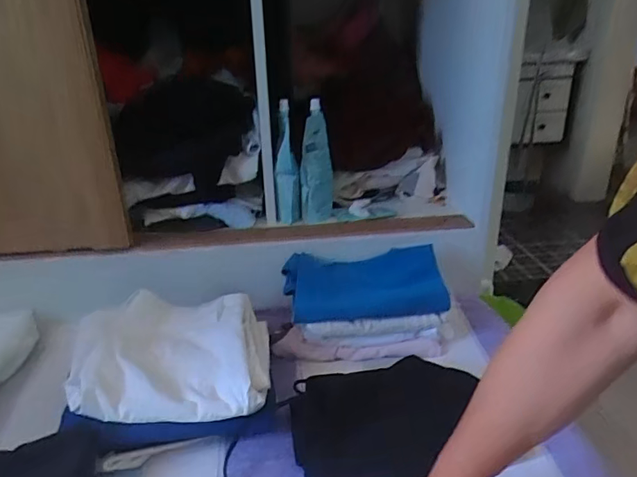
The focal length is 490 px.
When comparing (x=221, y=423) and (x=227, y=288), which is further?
(x=227, y=288)

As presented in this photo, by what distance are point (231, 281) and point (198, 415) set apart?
0.29 m

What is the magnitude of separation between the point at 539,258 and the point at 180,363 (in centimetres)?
166.5

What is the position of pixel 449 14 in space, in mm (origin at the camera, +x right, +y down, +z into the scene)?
(259, -440, 967)

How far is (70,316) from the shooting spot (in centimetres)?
86.7

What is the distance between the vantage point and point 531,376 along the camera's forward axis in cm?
38.4

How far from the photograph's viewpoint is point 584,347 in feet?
1.19

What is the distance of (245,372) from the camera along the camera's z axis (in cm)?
62.4

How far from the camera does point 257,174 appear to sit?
89.6 centimetres

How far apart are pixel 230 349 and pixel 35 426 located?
28.5cm

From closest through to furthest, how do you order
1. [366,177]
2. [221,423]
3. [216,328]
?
1. [221,423]
2. [216,328]
3. [366,177]

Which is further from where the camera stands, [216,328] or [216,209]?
[216,209]

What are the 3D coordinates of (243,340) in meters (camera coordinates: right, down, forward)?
(-0.101, 0.138, 0.668)

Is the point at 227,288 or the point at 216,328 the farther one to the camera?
the point at 227,288

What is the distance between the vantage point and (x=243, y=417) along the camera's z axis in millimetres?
607

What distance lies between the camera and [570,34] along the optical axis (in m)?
2.12

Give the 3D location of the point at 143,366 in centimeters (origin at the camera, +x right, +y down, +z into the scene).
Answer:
(-23.1, 17.0, 65.2)

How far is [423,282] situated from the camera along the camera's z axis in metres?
0.80

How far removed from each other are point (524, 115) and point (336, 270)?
5.442 feet

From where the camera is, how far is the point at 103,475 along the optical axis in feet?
1.96

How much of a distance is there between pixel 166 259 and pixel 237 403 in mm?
320

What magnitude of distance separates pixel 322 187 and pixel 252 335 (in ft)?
1.09

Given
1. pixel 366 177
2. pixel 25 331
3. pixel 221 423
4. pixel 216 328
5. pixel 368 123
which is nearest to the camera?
pixel 221 423
